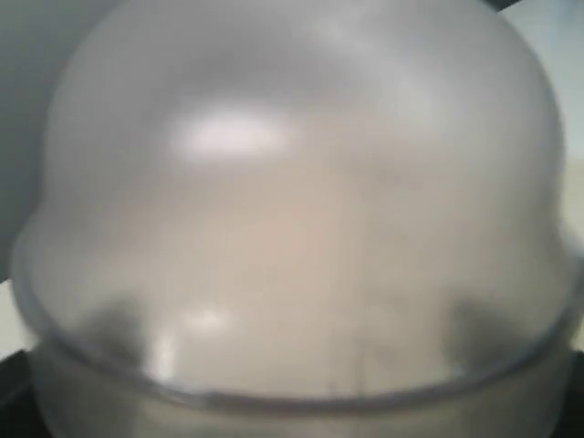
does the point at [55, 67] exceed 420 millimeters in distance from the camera yep
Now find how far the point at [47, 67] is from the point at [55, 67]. 0.011 meters
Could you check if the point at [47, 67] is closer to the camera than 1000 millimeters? yep
